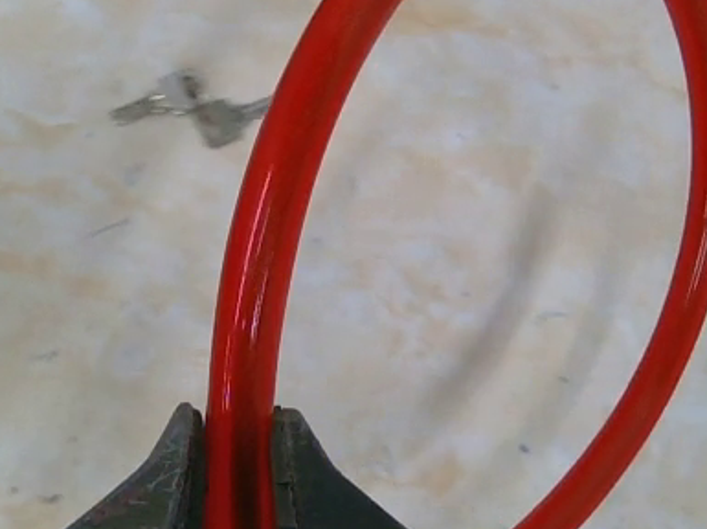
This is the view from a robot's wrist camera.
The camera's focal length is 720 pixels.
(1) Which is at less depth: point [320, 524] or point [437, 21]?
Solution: Point [320, 524], I think.
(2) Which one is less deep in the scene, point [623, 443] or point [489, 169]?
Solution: Going with point [623, 443].
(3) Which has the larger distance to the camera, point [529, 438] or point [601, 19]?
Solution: Point [601, 19], I'd say.
